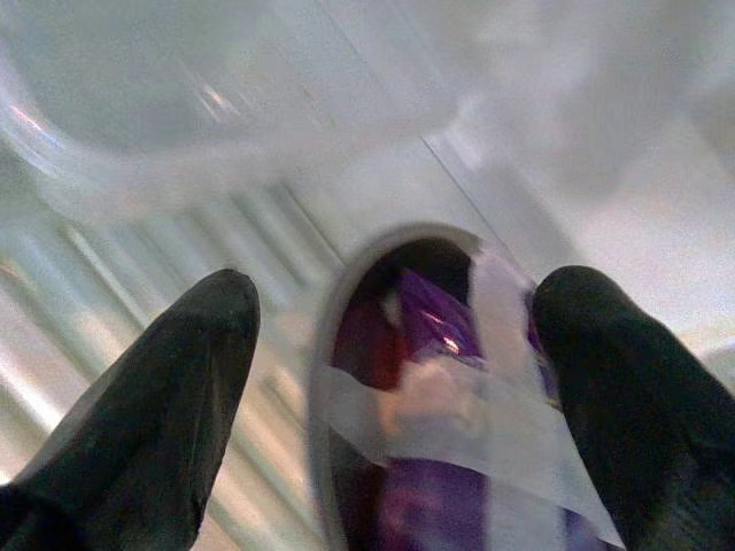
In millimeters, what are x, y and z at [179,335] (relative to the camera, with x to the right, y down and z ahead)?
(-28, 10, 70)

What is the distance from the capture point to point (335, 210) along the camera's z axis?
33.8 cm

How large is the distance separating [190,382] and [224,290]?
2.4 cm

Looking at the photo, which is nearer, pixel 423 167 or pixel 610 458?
pixel 610 458

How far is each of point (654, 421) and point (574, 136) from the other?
20.6 cm

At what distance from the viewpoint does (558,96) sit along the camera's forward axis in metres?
0.231

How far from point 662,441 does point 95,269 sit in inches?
10.81

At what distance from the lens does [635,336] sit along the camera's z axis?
71mm

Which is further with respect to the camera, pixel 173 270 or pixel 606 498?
pixel 173 270

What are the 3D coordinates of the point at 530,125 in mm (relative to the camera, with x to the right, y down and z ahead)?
(87, -77, 245)

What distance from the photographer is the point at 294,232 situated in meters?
0.342

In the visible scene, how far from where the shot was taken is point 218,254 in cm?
30.2

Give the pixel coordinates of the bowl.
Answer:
[424, 392]

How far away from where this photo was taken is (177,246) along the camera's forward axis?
11.39 inches

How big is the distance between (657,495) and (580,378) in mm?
22

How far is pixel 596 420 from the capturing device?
78 mm

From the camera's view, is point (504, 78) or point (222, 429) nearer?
point (222, 429)

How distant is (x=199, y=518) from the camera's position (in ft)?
0.243
